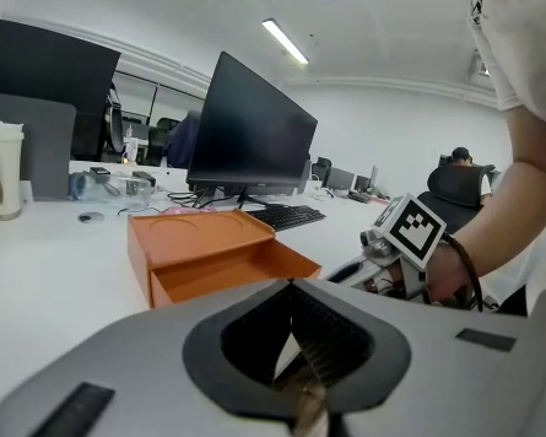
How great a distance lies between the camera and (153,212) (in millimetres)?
490

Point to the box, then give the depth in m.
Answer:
(207, 251), 0.294 m

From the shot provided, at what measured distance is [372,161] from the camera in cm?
298.6

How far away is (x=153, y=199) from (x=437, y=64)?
4407 mm

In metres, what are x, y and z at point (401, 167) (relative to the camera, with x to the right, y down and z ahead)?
(2.257, -0.826, 2.712)

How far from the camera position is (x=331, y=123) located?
3293 millimetres

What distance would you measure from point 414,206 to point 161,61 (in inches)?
138.76

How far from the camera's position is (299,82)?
11.227 feet

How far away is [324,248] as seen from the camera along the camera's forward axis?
0.562m

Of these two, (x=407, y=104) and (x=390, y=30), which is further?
(x=407, y=104)

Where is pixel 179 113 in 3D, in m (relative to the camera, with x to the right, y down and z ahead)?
(-1.909, -2.010, 3.119)

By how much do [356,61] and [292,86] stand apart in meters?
1.571

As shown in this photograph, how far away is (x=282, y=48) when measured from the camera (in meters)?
2.893

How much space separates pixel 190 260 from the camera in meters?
0.269

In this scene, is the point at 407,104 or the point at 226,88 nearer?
the point at 226,88

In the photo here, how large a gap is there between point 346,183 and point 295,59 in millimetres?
3385

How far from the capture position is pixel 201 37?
227.4 centimetres

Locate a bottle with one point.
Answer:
(4, 170)

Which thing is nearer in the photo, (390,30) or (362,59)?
(390,30)
